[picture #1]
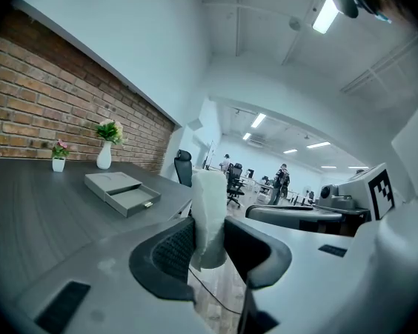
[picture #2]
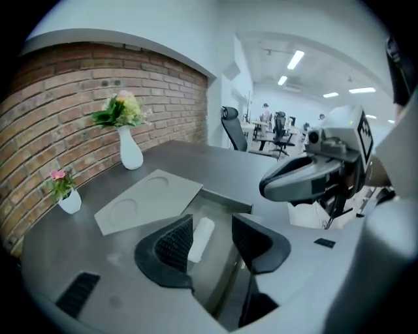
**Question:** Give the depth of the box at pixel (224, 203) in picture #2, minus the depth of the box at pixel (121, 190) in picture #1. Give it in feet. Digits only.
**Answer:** -0.6

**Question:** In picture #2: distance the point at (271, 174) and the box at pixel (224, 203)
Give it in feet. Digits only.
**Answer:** 0.5

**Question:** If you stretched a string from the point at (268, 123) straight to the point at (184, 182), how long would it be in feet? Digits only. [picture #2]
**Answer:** 14.8

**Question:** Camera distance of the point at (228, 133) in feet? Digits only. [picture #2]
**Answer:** 3.5

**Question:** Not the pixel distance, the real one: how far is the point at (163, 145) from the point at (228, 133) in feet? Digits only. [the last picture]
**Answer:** 2.3

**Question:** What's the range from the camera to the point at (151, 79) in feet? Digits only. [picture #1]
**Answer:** 2.5

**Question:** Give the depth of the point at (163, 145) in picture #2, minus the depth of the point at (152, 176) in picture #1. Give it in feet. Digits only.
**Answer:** -0.7

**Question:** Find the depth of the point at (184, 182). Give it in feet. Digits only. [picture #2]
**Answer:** 0.9

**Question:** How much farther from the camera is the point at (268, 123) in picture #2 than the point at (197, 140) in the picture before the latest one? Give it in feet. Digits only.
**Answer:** 2.4

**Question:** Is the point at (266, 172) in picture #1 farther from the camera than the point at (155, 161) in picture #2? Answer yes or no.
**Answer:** yes

